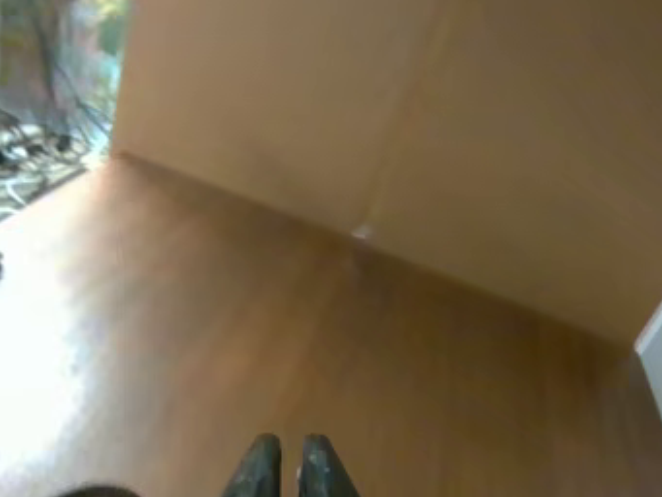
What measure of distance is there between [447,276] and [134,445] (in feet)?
1.766

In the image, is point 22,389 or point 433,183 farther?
point 433,183

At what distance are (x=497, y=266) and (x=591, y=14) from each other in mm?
342

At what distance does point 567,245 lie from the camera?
86.5cm

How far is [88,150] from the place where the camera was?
2394 mm

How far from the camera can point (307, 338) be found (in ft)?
2.284

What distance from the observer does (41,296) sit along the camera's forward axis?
616 millimetres

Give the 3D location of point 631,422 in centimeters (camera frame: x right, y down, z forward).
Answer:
(35.1, 20.3, 75.7)

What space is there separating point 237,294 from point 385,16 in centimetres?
38.3

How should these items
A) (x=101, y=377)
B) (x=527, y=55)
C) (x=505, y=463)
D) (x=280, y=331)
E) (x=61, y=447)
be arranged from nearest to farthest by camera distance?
(x=61, y=447) → (x=101, y=377) → (x=505, y=463) → (x=280, y=331) → (x=527, y=55)

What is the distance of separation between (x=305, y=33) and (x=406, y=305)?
372 mm

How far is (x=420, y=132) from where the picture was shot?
0.829 metres

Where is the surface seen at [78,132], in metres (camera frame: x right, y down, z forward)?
(-0.974, -0.446, 2.371)

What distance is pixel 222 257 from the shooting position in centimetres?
78.0

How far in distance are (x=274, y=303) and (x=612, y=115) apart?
0.470 m

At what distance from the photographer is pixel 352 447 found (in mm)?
582

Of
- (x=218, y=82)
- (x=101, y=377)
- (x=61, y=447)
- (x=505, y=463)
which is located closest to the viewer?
(x=61, y=447)

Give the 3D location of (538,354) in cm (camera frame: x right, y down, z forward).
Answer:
(26.5, 13.5, 82.3)

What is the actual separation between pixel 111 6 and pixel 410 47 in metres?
1.727

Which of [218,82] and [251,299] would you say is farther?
[218,82]

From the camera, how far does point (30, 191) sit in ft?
6.854

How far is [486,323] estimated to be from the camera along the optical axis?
0.848m

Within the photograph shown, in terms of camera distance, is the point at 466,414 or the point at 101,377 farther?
the point at 466,414
